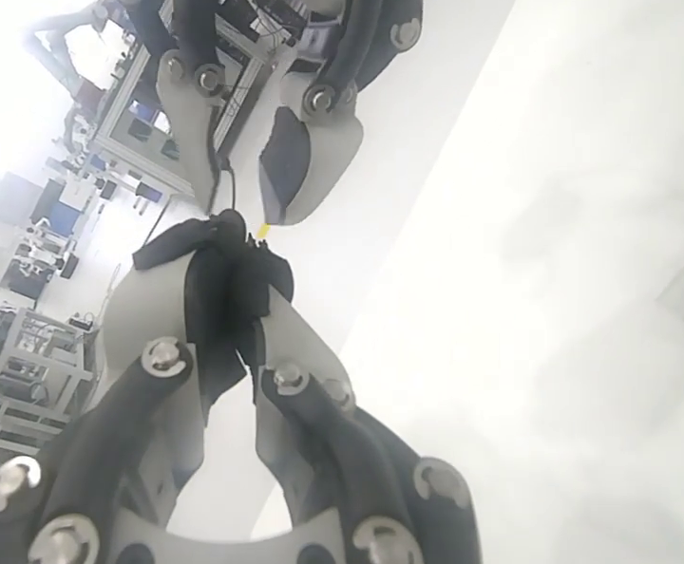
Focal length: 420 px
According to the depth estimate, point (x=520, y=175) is 14.9in from the camera.
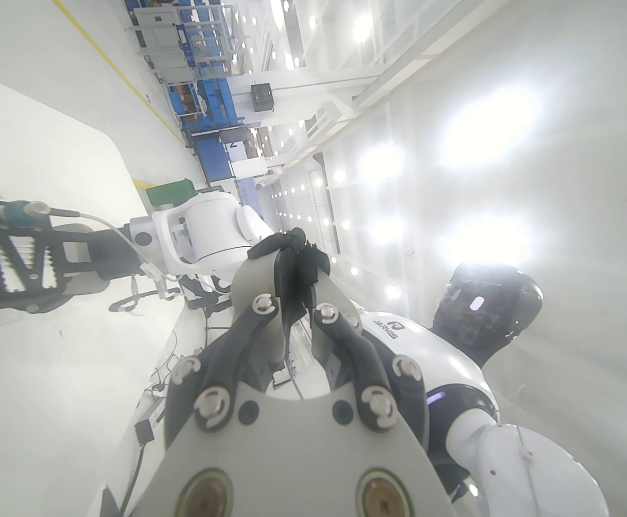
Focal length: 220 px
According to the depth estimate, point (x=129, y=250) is 10.8in from the camera.
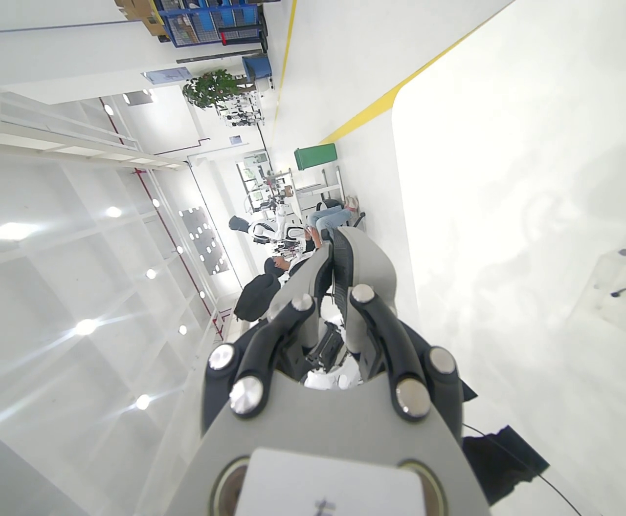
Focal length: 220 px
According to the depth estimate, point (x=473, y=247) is 13.0in from the camera.
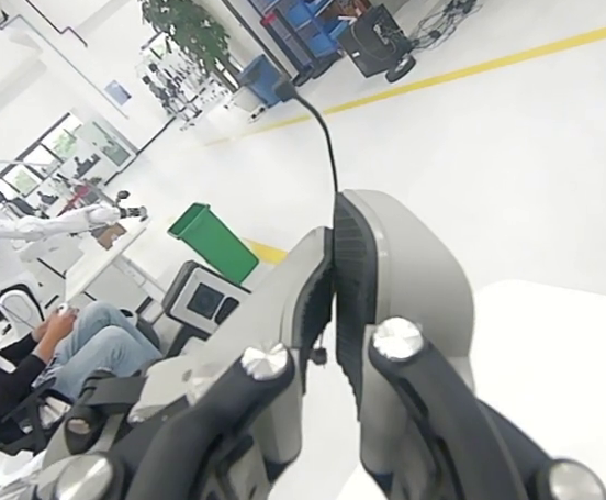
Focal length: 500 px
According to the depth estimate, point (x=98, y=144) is 251.7in from the camera.
